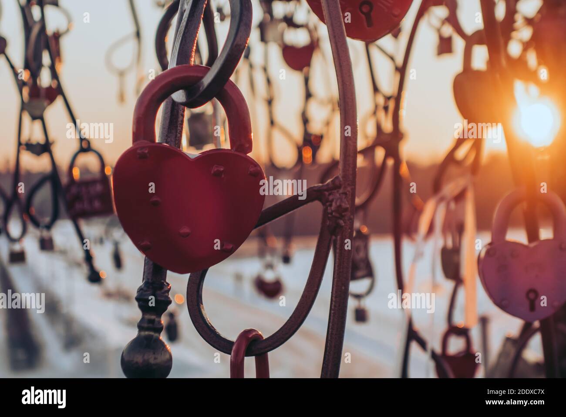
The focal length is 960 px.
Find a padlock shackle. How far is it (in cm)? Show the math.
Location: (183, 83)
Opposite edges: (139, 97), (249, 117)
Span in pixels = sqrt((249 - 139)**2 + (117 - 97)**2) = 112 px
Physical span ~ 5.6 cm
Distance from the camera = focal length * physical span / span in pixels = 960 * 5.6 / 112 = 48.0 cm
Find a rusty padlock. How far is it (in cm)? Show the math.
Location: (188, 184)
Opposite edges: (186, 65), (190, 271)
Span in pixels = sqrt((190 - 186)**2 + (271 - 65)**2) = 206 px
Physical span ~ 10.2 cm
Distance from the camera = focal length * physical span / span in pixels = 960 * 10.2 / 206 = 47.5 cm
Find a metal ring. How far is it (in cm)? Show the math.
Location: (290, 323)
Opposite edges: (199, 333), (324, 271)
Span in pixels = sqrt((324 - 199)**2 + (333 - 271)**2) = 140 px
Physical span ~ 7.6 cm
Distance from the camera = focal length * physical span / span in pixels = 960 * 7.6 / 140 = 52.1 cm
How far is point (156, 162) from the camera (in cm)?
46.8
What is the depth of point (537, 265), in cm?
63.7
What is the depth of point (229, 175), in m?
0.48
